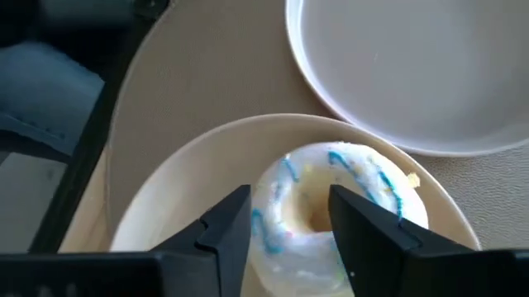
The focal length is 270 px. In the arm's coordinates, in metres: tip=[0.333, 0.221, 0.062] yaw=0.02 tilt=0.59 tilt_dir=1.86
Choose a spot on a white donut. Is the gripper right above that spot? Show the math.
White donut: at (291, 256)
Going straight down, the gripper lands at: (296, 196)
Error right in the image ≈ -0.002 m
Error up in the image ≈ -0.025 m
Image right, in the arm's axes = (cos(yaw), sin(yaw)) = (cos(0.02), sin(0.02)) = (1.000, 0.020)
Image up, in the arm's axes = (-sin(yaw), cos(yaw)) = (-0.020, 1.000)
Move = error right · image right + error up · image up = -0.002 · (1.000, 0.020) + (-0.025) · (-0.020, 1.000) = (-0.002, -0.025) m
Target = tip + move = (0.333, 0.221) + (-0.002, -0.025) = (0.331, 0.196) m
Distance to move = √((-0.002)² + (-0.025)²) = 0.025 m
Lined up (within 0.02 m)? 0.025 ≥ 0.02, so no
